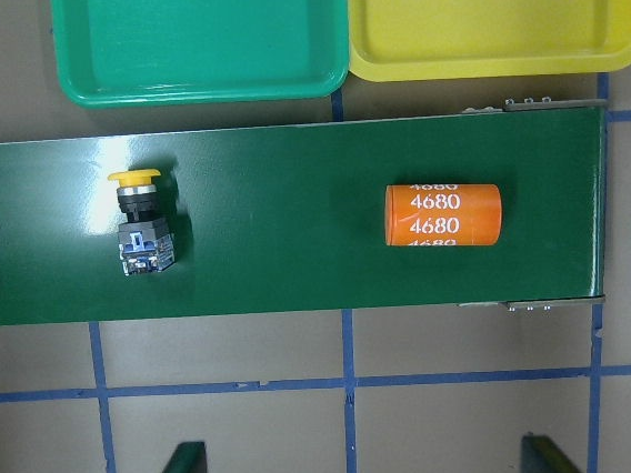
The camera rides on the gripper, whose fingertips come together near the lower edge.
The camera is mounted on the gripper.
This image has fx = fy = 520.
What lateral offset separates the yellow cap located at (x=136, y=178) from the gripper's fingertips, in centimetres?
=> 15.4 cm left.
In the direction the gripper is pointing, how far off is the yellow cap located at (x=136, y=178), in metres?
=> 0.244 m.
